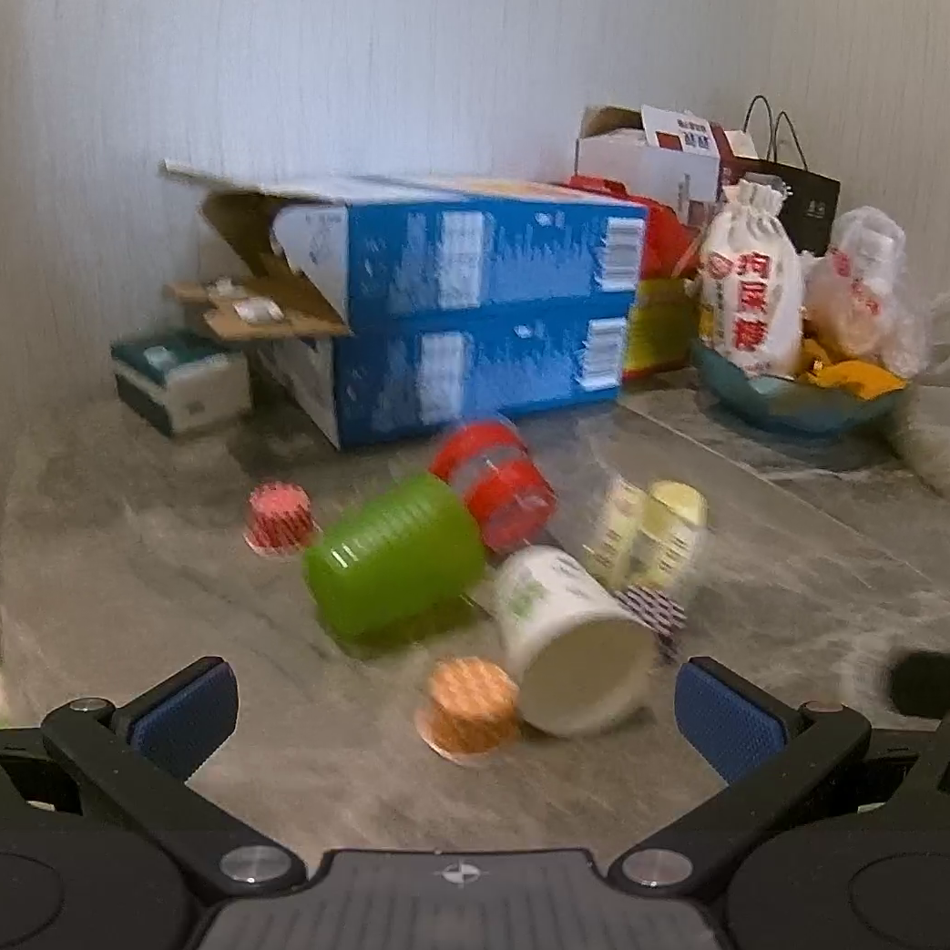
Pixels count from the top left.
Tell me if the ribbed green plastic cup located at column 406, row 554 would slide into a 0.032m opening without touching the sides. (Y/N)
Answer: N
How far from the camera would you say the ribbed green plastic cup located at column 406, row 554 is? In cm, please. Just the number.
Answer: 35.5
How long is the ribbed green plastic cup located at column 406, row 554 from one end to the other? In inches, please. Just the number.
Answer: 3.7
